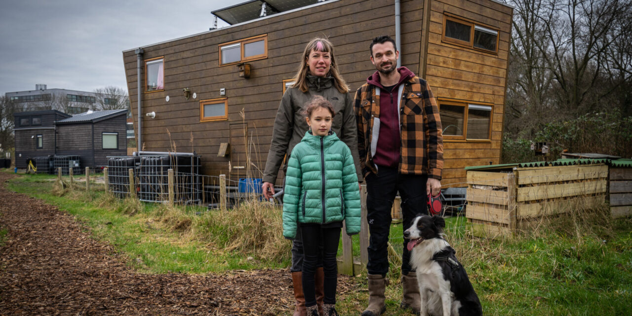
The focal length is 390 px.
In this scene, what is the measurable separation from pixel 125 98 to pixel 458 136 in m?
36.9

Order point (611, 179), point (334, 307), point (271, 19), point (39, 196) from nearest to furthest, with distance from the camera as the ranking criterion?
point (334, 307) < point (611, 179) < point (271, 19) < point (39, 196)

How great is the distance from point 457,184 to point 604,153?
341 cm

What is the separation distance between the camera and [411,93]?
8.82ft

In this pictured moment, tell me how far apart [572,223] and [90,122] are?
25.5 metres

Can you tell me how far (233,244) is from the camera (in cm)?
463

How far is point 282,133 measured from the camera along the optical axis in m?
2.70

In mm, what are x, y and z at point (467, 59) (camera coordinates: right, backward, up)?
(3008, -7707, 1958)

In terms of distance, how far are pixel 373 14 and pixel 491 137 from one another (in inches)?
142

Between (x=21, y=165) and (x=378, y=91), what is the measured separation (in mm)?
33168

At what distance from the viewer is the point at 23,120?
91.9 feet

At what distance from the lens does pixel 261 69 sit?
363 inches

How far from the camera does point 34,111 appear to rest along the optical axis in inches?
1083

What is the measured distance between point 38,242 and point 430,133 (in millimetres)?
5378

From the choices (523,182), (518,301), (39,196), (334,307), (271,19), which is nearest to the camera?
(334,307)

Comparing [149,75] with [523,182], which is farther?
[149,75]

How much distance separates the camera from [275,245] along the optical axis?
13.8ft

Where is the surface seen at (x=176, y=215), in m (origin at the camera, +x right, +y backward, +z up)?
(-2.19, -6.08, -0.89)

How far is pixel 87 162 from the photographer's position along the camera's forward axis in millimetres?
23703

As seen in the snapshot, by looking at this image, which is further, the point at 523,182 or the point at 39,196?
the point at 39,196

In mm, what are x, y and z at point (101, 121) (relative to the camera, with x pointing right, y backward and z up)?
(-13319, -24125, 2258)

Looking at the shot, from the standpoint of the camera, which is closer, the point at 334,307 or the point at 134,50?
the point at 334,307

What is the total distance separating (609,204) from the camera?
5.42m
